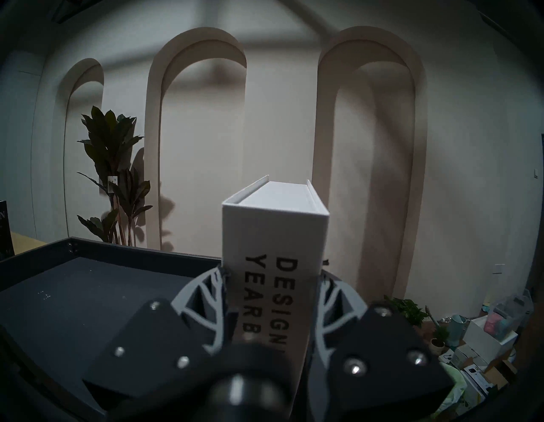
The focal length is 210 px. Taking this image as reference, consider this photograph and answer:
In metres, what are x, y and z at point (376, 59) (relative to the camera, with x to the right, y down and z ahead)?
(0.831, -1.189, 1.404)

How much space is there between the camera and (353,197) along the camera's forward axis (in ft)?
5.209

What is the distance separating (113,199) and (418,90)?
2.487 metres

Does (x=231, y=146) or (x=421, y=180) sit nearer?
(x=421, y=180)

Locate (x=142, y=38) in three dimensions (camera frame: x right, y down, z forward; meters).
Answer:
(-1.046, -1.440, 1.387)

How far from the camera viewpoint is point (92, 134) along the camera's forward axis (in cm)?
122.0

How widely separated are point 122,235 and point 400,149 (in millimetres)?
2296

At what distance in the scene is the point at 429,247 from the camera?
137.1 centimetres

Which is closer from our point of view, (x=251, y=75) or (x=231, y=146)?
(x=251, y=75)

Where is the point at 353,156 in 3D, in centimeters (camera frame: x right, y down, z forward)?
(64.1, -42.1, 154.4)

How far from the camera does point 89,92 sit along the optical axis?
1.697m

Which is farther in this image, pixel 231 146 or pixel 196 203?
pixel 196 203

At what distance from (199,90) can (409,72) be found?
1.688 metres

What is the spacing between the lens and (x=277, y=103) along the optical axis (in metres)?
1.368

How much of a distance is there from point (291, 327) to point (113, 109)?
2.110 m

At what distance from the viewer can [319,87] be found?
1.496m

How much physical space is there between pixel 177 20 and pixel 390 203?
222.2 centimetres

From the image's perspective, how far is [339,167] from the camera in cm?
156.9

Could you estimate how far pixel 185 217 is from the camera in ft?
5.827

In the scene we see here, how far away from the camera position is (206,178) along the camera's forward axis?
1700 mm

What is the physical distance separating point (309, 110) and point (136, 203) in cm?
146.2
